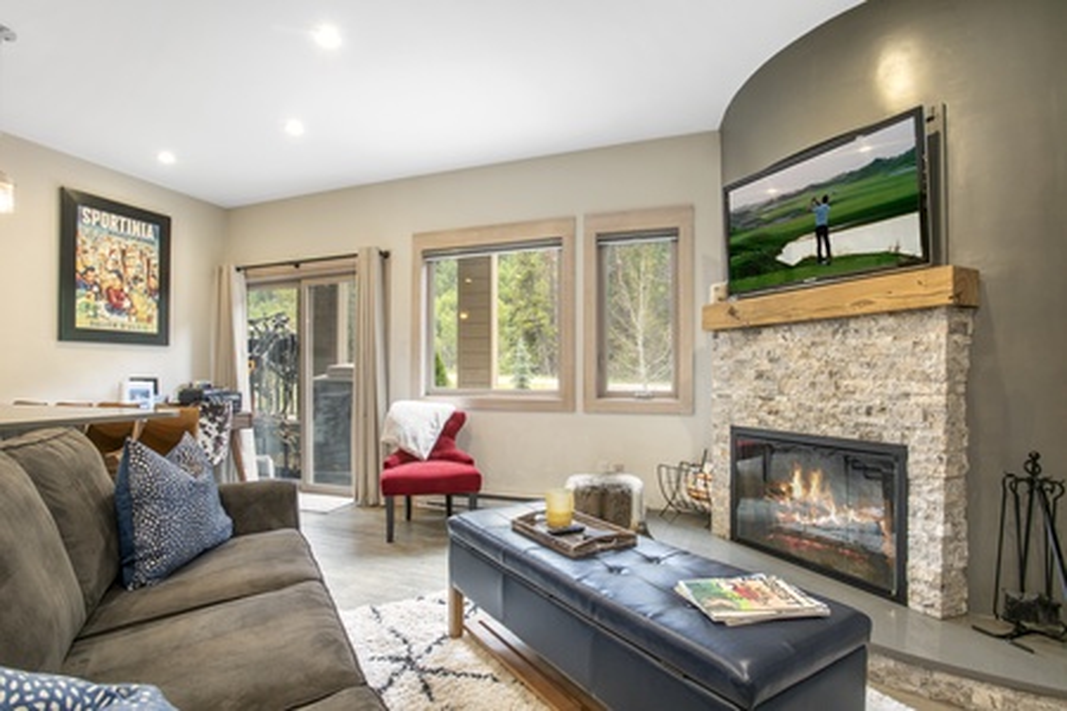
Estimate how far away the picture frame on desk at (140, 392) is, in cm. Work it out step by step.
Opposite edges: (121, 391), (159, 391)
Actual size ≈ 30.9 cm
Size in the image = 159 - 121 = 38 px
Focal length ≈ 540 px
Depth = focal length · actual size / size in the image = 540 · 30.9 / 38 = 439.1 cm
